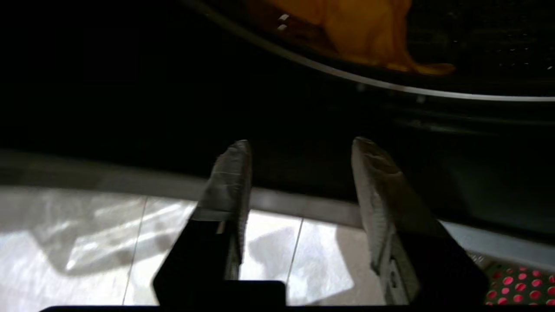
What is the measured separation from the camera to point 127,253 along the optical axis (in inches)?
23.73

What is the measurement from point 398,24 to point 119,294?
71.3cm

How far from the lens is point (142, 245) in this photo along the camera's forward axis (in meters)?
0.601

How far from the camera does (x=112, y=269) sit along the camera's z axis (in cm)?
60.6

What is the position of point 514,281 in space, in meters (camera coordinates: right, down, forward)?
(0.379, 0.200, 0.450)

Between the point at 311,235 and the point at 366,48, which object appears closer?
the point at 366,48

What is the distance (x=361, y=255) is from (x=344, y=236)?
5.5cm

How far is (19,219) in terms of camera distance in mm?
610

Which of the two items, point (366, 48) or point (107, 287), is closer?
point (366, 48)

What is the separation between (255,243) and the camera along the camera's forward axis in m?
0.593

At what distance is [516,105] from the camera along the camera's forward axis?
0.718ft

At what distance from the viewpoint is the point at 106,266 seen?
1.988ft

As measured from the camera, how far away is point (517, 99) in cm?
21.6

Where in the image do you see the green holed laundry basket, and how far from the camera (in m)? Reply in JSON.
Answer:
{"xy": [520, 282], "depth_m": 0.444}

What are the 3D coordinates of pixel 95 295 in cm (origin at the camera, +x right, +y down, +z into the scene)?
(-39.9, 30.2, 60.9)

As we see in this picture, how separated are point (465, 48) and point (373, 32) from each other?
90 mm

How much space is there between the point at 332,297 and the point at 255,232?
0.216m

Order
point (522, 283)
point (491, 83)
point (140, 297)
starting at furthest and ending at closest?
point (140, 297), point (522, 283), point (491, 83)
